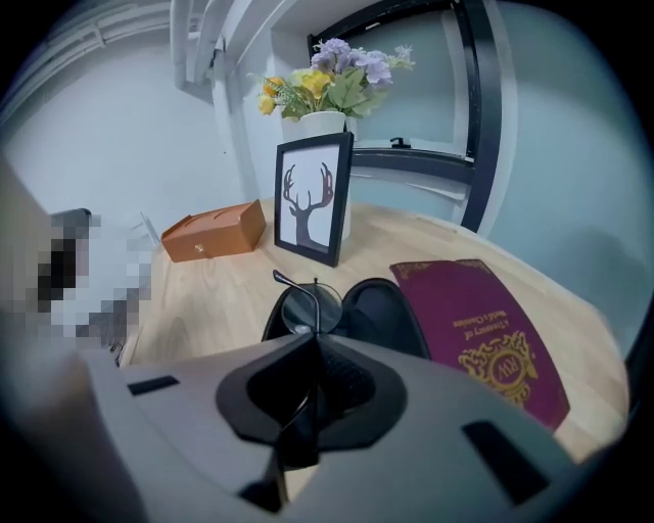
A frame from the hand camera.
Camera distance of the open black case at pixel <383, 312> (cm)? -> 14.9 cm
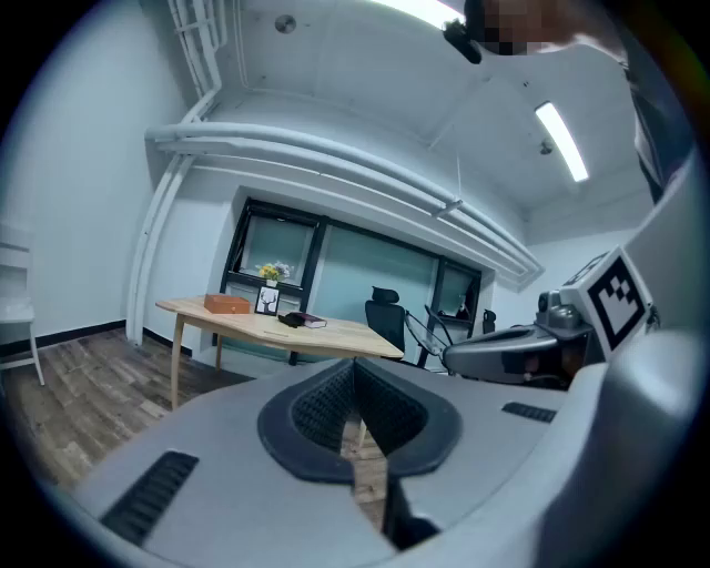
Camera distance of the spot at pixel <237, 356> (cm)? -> 155.4 cm
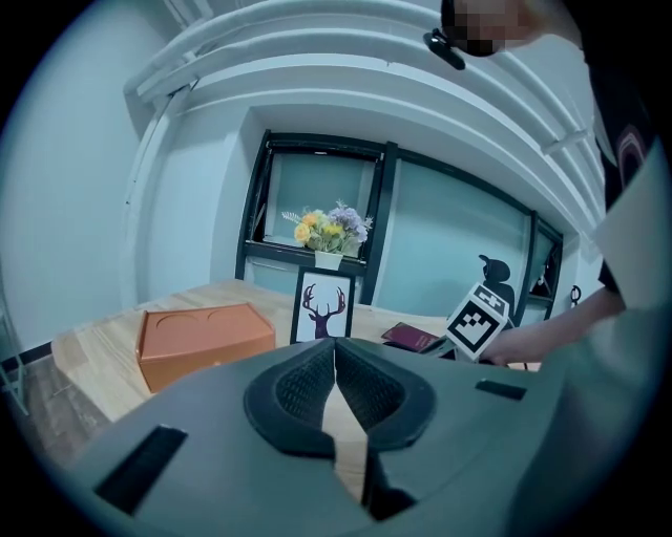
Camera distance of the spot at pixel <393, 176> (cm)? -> 93.7 cm
